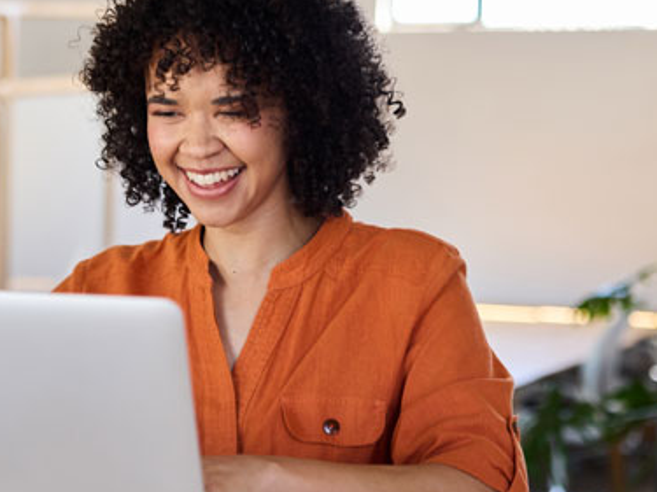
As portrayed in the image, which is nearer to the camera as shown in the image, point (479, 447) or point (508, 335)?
point (479, 447)

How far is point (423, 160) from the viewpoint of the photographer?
8162 millimetres

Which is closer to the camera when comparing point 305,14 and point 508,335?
point 305,14

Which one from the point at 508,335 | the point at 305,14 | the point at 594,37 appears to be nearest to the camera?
the point at 305,14

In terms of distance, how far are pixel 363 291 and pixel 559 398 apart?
6.88 ft

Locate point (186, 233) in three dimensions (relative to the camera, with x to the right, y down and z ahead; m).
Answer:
(-0.21, -0.02, 2.06)

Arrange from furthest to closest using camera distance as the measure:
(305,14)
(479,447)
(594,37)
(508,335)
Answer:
(594,37), (508,335), (305,14), (479,447)

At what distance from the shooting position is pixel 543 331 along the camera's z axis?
595cm

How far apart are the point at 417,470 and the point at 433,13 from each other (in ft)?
22.3

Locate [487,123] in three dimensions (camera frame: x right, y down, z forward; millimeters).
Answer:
(895, -690, 8039)

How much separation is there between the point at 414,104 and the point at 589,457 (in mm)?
2370

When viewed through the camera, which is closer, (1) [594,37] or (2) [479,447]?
(2) [479,447]

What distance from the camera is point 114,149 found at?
7.34ft

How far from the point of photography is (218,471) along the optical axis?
1435 mm

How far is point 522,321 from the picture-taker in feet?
21.2

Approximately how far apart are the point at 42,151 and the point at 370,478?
352 cm

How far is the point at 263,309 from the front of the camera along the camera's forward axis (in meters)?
1.88

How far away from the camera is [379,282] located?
6.16 ft

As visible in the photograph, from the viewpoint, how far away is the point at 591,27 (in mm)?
7861

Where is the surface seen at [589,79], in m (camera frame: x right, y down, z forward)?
(1.43, -0.91, 7.84)

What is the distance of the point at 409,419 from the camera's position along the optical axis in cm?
178

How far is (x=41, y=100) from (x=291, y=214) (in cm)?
327

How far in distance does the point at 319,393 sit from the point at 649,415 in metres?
2.24
